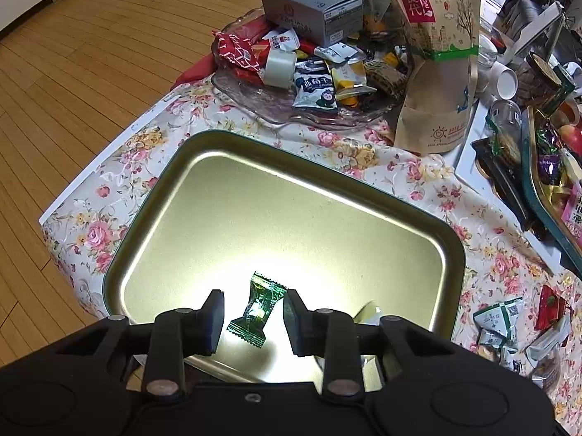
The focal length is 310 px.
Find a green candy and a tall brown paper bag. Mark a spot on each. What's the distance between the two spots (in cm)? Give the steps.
Green candy: pixel (256, 310), depth ≈ 26.0 cm
Tall brown paper bag: pixel (437, 59), depth ≈ 24.8 cm
Difference across the image ≈ 31.3 cm
Depth difference = 26.0 - 24.8 = 1.2 cm
Total distance = sqrt(difference across the image^2 + depth difference^2) = sqrt(31.3^2 + 1.2^2) = 31.3 cm
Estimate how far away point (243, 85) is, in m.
0.336
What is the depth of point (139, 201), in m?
0.302
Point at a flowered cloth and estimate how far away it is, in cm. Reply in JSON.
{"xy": [107, 187], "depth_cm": 30.4}
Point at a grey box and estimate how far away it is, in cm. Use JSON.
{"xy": [311, 8], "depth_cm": 30.5}
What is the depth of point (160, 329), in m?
0.087
